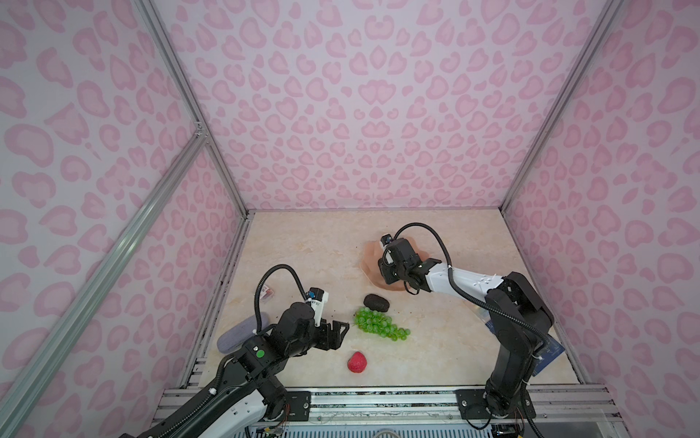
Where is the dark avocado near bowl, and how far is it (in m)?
(373, 301), 0.906 m
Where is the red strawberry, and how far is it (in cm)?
(357, 362), 77.7 cm
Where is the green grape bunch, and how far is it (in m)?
(373, 321), 0.856 m
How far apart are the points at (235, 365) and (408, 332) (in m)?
0.526
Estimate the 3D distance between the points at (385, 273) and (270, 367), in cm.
42.8
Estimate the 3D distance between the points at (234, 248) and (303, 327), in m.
0.719
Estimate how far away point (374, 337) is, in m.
0.865
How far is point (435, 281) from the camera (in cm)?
64.9
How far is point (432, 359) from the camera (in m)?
0.831
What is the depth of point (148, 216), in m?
0.685
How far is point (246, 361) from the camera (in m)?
0.529
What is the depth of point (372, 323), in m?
0.856
